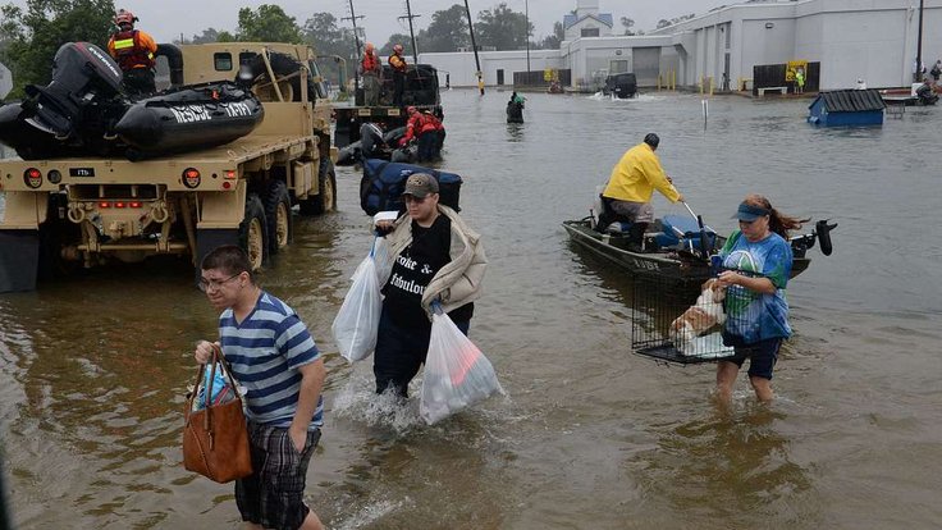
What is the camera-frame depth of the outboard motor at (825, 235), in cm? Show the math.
Edges: (827, 220), (821, 252)
Actual size parallel to the image plane ≈ 24.3 cm
Size in pixels = sqrt((827 - 821)^2 + (252 - 220)^2) = 33 px
Focal length ≈ 940 px
Depth = focal length * actual size / size in pixels = 940 * 24.3 / 33 = 692.2 cm
